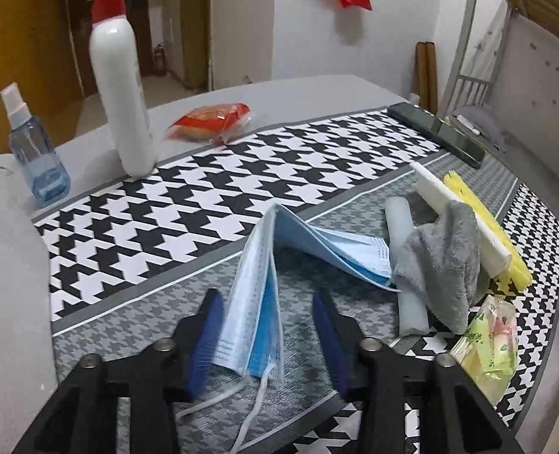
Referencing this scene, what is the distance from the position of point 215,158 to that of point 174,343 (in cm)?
19.4

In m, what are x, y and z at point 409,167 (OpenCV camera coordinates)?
(0.143, -0.065, 0.256)

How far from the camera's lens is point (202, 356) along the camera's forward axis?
77 mm

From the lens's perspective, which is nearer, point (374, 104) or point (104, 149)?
point (104, 149)

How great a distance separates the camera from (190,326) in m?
0.084

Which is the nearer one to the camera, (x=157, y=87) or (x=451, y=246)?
(x=451, y=246)

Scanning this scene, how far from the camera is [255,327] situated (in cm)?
10.8

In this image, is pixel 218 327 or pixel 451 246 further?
pixel 451 246

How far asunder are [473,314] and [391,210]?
10.4 cm

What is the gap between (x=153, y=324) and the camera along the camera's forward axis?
0.431 ft

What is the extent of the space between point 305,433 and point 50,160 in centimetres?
29.9

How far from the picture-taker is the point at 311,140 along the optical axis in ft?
0.886

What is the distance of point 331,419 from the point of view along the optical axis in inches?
4.12

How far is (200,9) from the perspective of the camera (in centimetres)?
174.8

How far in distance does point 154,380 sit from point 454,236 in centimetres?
15.3

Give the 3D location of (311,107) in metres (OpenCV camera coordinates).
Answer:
(0.045, -0.165, 0.333)

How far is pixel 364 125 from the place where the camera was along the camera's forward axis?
31.3 cm

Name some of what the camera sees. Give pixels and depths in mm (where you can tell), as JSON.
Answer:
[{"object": "red snack packet", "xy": [214, 123], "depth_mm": 244}, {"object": "grey cloth", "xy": [441, 259], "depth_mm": 128}, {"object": "white pump bottle", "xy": [118, 89], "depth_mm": 150}, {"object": "table", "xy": [307, 93], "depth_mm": 371}, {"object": "blue face mask", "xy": [261, 297], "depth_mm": 112}, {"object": "small blue spray bottle", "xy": [38, 161]}]
